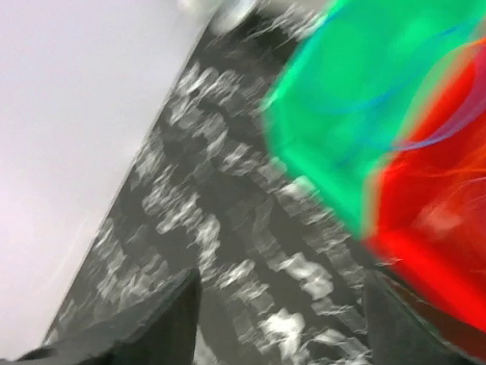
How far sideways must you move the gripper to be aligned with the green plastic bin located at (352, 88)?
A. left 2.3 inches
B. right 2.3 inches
B. right 2.3 inches
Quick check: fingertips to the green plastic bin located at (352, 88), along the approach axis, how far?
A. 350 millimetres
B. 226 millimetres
B. 226 millimetres
